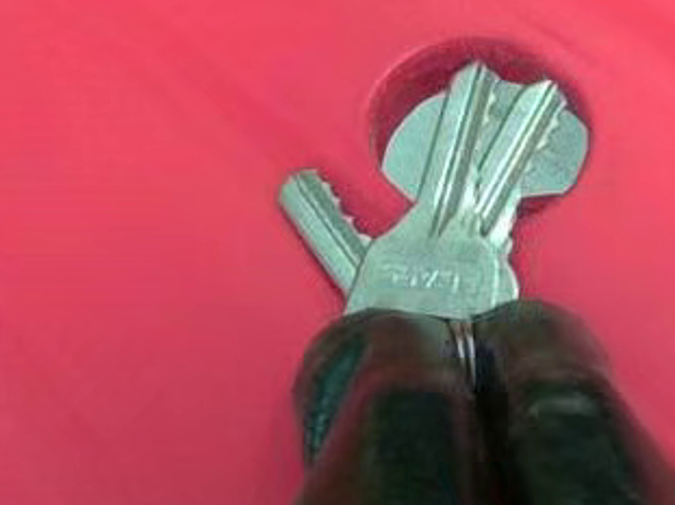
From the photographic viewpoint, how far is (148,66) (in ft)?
0.46

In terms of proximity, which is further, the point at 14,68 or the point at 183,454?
the point at 14,68

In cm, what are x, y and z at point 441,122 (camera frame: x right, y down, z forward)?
(1.5, -1.8, 12.4)

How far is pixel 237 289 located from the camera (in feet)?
0.39

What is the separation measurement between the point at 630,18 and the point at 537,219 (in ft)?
0.11

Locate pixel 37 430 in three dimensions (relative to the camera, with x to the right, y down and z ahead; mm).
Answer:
(-38, 23, 117)

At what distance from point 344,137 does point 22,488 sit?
0.204ft

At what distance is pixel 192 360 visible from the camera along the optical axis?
0.12 m

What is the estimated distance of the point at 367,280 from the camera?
0.362 feet

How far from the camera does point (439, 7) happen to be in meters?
0.13

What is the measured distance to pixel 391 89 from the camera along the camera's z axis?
0.13m

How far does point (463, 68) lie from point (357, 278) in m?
0.04

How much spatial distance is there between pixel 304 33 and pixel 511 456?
8.6 cm

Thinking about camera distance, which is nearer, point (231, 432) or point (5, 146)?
point (231, 432)

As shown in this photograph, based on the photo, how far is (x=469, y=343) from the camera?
0.10 meters

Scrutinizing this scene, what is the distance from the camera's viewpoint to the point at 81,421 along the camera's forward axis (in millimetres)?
115

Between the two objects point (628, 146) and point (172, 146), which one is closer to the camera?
point (628, 146)

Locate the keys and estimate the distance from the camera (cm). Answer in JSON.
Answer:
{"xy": [452, 204], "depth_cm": 11.5}
